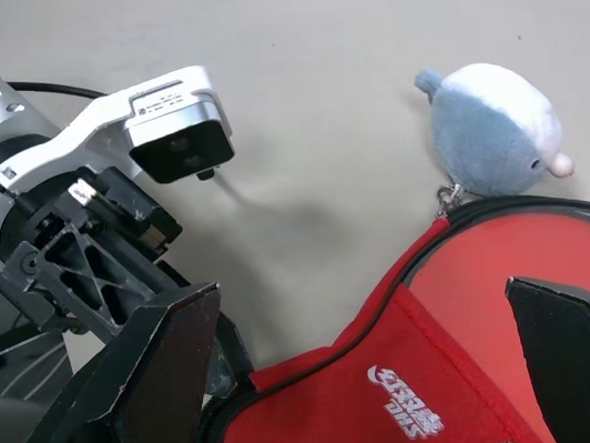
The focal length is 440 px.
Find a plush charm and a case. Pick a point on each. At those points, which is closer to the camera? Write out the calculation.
Plush charm: at (495, 128), depth ≈ 21.3 cm
Case: at (451, 395), depth ≈ 18.4 cm
Comparison: 18.4 < 21.3
Answer: case
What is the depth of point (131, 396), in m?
0.062
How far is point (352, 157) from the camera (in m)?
0.275
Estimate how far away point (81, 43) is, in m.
0.337
